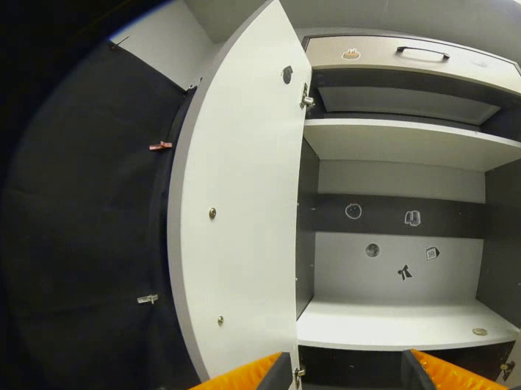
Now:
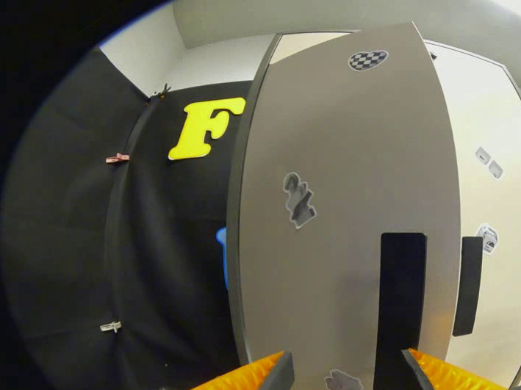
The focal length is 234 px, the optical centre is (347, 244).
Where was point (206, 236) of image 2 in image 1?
hidden
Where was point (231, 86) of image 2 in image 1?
hidden
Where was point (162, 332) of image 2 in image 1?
hidden
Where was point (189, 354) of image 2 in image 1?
hidden
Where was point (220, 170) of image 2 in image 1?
hidden
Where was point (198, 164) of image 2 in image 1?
hidden
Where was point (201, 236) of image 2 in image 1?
hidden
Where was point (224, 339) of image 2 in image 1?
hidden
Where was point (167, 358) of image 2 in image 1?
hidden
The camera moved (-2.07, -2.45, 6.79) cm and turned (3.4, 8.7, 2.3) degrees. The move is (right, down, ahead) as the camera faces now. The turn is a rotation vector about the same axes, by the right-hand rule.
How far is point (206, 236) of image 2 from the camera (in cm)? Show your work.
Same point in image 1: hidden, so can't triangulate
Depth ≈ 72.3 cm
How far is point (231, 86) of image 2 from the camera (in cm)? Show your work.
Same point in image 1: hidden, so can't triangulate
Depth ≈ 70.7 cm
